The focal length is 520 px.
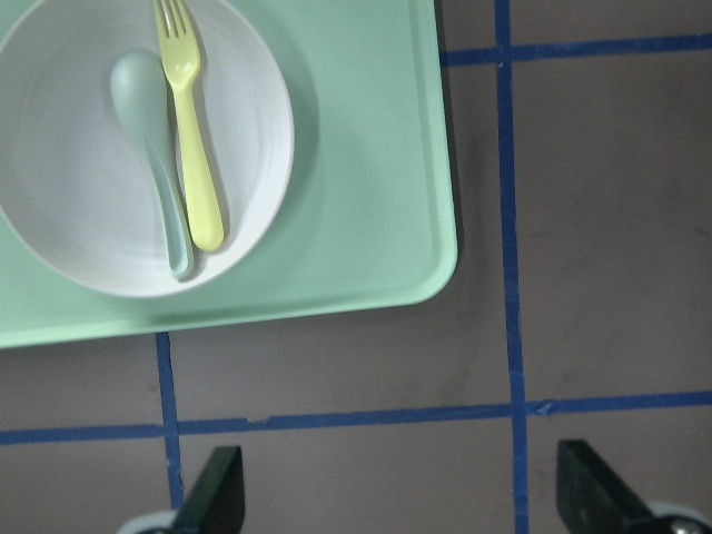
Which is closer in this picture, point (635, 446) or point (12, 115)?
point (12, 115)

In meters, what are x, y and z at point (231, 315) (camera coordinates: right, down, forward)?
(-0.083, 0.031, 0.343)

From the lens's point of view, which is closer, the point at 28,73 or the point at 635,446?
the point at 28,73

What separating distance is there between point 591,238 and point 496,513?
7.95 inches

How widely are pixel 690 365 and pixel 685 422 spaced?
0.132 ft

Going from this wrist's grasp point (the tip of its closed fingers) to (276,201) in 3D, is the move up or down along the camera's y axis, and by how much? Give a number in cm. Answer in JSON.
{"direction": "up", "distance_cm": 9.9}

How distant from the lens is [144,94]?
1.061ft

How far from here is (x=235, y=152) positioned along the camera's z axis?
340 millimetres

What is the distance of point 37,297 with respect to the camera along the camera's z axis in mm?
352

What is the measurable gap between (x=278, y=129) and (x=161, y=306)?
0.14 meters

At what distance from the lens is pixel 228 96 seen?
0.34 metres

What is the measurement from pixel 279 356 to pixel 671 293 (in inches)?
10.60

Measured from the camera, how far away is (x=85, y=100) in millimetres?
336

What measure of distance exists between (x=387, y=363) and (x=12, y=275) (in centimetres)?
26.3

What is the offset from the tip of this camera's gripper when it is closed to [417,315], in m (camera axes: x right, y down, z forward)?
(0.029, -0.026, 0.191)

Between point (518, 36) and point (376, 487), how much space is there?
1.048 ft

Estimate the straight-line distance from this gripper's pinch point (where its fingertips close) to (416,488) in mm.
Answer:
225

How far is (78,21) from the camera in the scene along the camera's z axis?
322 mm

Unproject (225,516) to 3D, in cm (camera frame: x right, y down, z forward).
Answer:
(-3.2, 6.0, 12.6)

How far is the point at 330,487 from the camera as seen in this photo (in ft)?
1.19

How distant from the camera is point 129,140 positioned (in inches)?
13.36

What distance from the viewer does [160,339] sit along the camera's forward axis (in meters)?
0.35

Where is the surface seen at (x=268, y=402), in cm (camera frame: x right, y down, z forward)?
(-6.1, 9.2, 35.8)

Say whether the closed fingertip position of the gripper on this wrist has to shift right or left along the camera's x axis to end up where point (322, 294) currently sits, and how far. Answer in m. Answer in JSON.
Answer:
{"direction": "left", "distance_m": 0.036}
